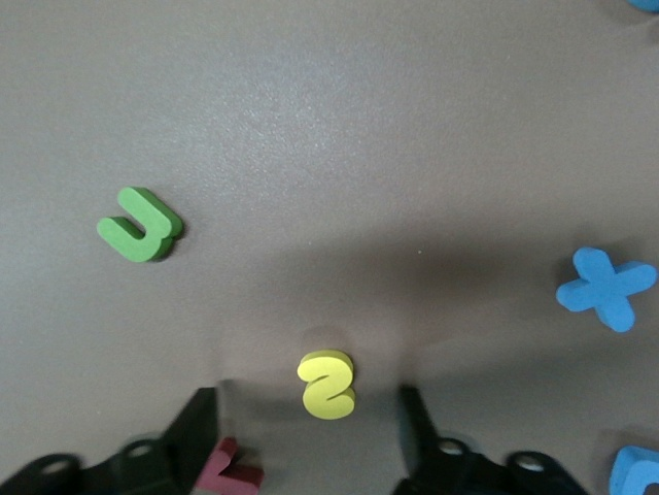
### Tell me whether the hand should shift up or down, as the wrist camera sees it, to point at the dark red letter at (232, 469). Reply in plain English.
To face the dark red letter at (232, 469) head-on, the arm should shift in its camera frame down.

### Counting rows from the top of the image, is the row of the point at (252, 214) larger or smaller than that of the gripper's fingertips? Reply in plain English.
The row number is smaller for the point at (252, 214).

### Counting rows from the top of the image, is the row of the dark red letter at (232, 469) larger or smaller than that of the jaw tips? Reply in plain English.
The row number is larger for the dark red letter at (232, 469).

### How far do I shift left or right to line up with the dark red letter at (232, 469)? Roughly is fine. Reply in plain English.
Compared with the fingertips, the dark red letter at (232, 469) sits off to the side by 3 cm to the left.

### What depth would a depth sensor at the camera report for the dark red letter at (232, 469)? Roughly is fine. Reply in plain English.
Looking through the camera, the dark red letter at (232, 469) is about 16 cm away.

